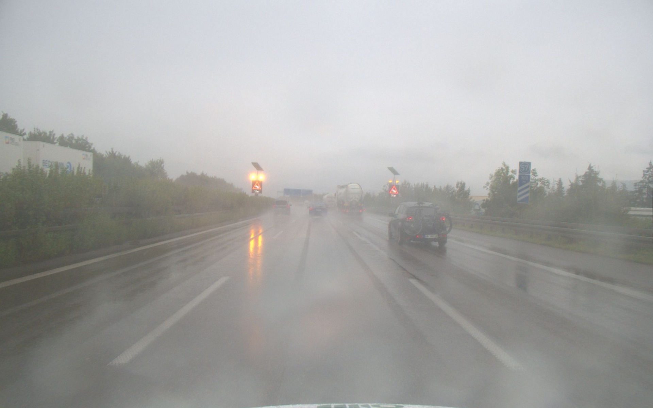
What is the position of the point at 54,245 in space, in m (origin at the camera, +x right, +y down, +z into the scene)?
(-6.60, 1.02, 13.06)

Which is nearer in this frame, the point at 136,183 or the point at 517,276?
the point at 136,183

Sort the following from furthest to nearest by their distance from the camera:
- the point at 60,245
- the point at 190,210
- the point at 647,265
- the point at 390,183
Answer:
the point at 390,183, the point at 190,210, the point at 647,265, the point at 60,245

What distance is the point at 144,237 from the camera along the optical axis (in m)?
20.2

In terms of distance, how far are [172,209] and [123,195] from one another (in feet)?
16.8

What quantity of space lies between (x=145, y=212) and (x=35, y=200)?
24.2 feet

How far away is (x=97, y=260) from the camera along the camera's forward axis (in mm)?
13881

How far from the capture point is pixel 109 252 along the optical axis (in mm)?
16308

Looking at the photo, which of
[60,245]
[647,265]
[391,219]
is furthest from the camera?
[391,219]

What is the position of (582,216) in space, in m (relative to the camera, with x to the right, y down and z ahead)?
(13.26, 0.80, 29.02)

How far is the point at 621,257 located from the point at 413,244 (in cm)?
648

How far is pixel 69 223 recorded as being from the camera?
1504 centimetres

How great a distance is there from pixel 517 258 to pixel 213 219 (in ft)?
58.2

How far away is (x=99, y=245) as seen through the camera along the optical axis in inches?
625

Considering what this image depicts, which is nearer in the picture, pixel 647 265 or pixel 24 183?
pixel 24 183

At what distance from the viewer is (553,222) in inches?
1163

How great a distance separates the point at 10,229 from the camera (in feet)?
39.8

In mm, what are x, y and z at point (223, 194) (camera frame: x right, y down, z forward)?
(-7775, -420, 39584)

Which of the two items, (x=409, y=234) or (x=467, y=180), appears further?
(x=467, y=180)

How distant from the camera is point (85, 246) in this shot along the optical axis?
14894mm

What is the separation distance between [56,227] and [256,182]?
2421 inches

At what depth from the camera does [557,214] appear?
29.6 m

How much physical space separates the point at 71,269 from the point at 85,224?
3.70 metres
